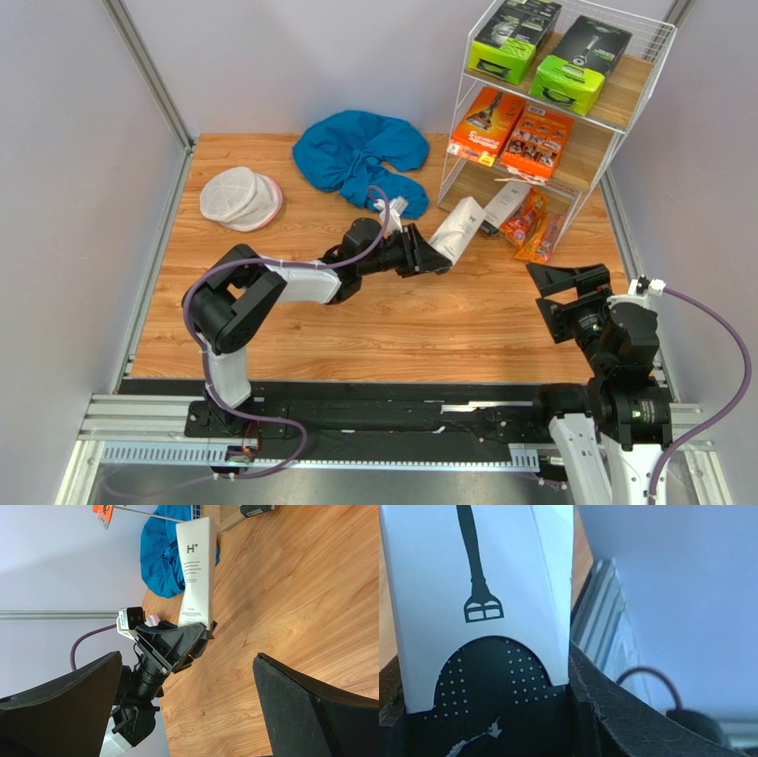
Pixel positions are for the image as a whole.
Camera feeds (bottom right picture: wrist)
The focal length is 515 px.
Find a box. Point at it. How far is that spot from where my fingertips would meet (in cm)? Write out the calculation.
Where the fingertips would meet: pixel (493, 646), depth ≈ 14.9 cm
Box: pixel (475, 505), depth ≈ 10.4 cm
Forward = object depth - fingertip depth = 10.4 - 14.9 = -4.5 cm
Right of the fingertips ≈ -0.3 cm
Down from the fingertips ≈ -3.4 cm
Straight-line distance = √(forward² + right² + down²) = √((-4.5)² + (-0.3)² + (-3.4)²) = 5.6 cm
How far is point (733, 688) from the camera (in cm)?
72.1
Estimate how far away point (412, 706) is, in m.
0.095
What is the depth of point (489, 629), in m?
0.103
